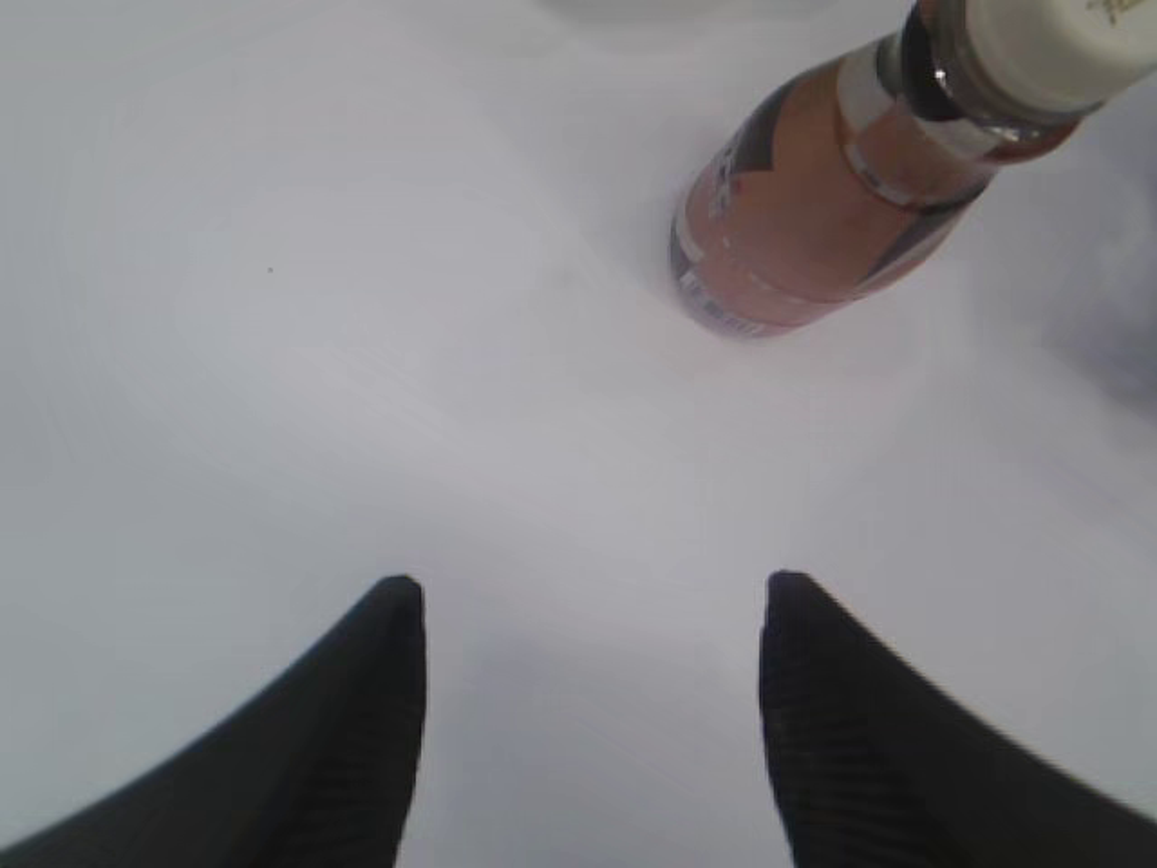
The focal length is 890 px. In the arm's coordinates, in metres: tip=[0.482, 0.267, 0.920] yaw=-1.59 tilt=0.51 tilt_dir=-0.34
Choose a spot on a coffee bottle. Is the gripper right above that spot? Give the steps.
Coffee bottle: pixel (850, 181)
Going straight down, the gripper lands at: (501, 563)
Offset right in the picture ≈ 0.062 m
Offset up in the picture ≈ 0.085 m
Picture right, in the arm's axes = (cos(yaw), sin(yaw)) = (cos(-1.59), sin(-1.59)) = (-0.019, -1.000)
Picture up, in the arm's axes = (-sin(yaw), cos(yaw)) = (1.000, -0.019)
Move = offset right × picture right + offset up × picture up = 0.062 × (-0.019, -1.000) + 0.085 × (1.000, -0.019) = (0.084, -0.064) m
New position = tip + move = (0.482, 0.267) + (0.084, -0.064) = (0.566, 0.203) m
Distance to move = √(0.084² + (-0.064)²) = 0.106 m
Lined up (within 0.02 m)? 0.106 ≥ 0.02, so no
